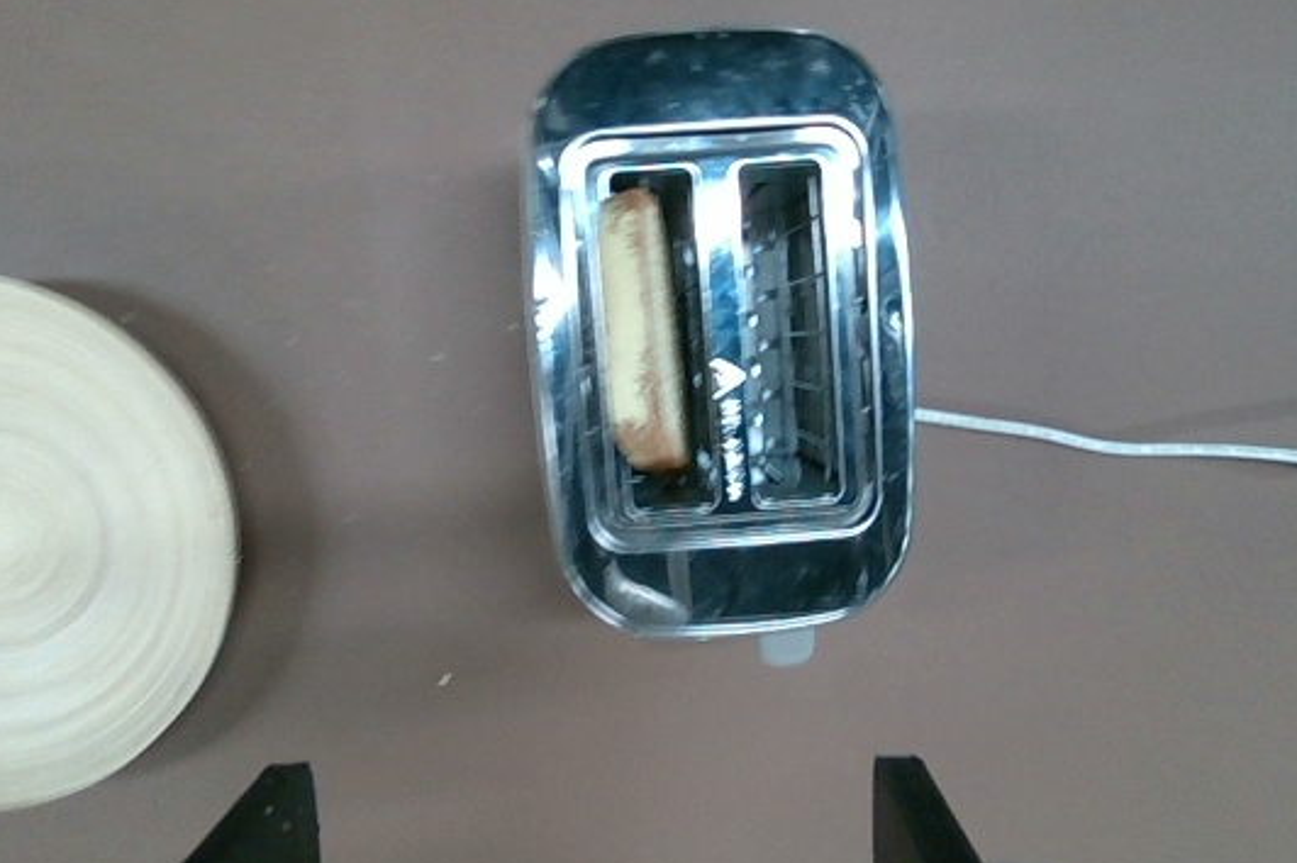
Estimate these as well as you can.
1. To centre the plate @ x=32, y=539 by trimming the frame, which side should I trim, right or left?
right
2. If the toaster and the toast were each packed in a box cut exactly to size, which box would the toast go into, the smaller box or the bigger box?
the smaller box
